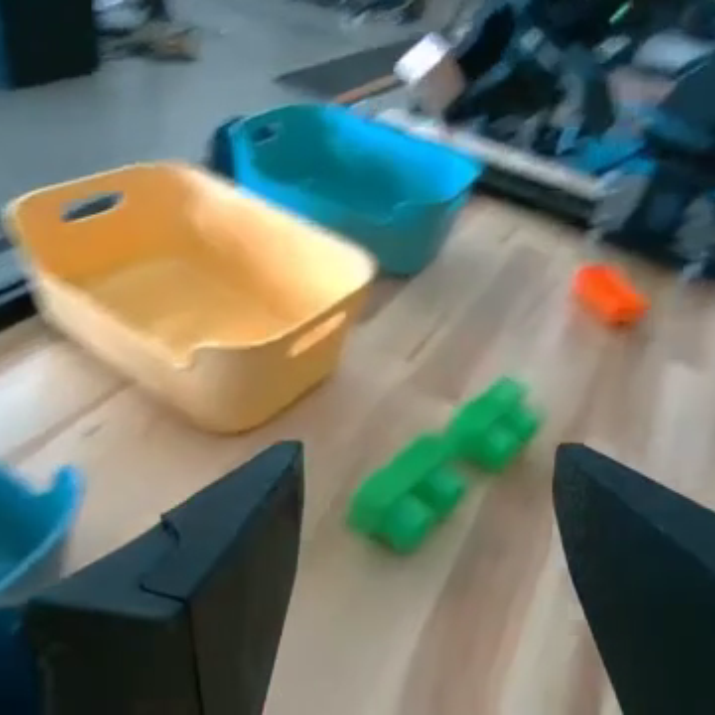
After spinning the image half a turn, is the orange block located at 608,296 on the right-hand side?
No
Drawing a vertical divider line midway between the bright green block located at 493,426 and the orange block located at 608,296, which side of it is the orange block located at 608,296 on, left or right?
Right
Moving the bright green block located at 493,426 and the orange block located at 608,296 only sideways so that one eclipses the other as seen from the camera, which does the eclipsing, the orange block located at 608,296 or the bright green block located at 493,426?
The bright green block
